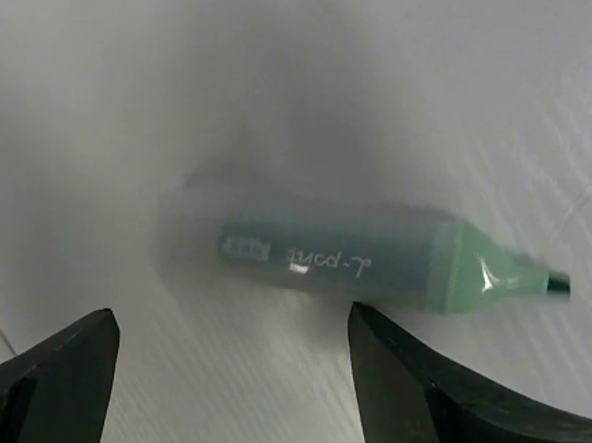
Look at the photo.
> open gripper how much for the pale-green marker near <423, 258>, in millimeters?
24
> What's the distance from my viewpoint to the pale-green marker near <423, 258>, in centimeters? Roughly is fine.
14
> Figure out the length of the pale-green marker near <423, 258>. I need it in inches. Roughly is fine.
3
